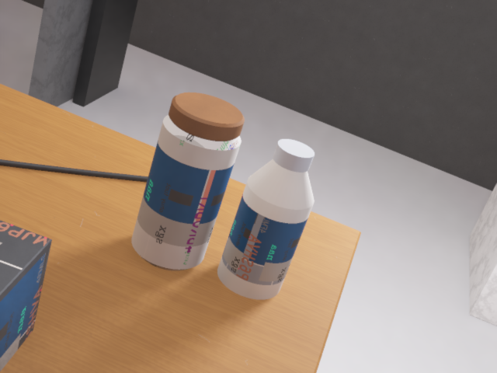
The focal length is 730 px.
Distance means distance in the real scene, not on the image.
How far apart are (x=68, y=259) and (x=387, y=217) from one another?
1903 mm

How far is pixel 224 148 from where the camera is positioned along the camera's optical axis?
1.790ft

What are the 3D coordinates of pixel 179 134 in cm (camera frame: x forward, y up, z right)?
(54.1, 3.8, -5.1)

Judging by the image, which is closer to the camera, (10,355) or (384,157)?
(10,355)

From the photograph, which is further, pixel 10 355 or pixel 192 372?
pixel 192 372

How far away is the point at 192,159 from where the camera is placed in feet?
1.778

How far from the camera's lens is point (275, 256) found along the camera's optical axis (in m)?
0.577

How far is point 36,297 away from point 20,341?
0.030m

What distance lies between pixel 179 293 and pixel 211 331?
0.046 m

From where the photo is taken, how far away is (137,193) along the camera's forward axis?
2.264 feet

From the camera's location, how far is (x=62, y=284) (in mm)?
538

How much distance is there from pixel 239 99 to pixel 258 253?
240.6cm

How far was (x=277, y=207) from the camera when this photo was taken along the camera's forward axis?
21.88 inches

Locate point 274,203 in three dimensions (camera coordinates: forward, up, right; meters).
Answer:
(0.555, -0.013, 0.020)

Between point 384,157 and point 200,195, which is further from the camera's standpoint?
point 384,157

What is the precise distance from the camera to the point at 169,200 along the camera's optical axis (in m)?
0.560

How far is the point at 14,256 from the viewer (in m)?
0.427
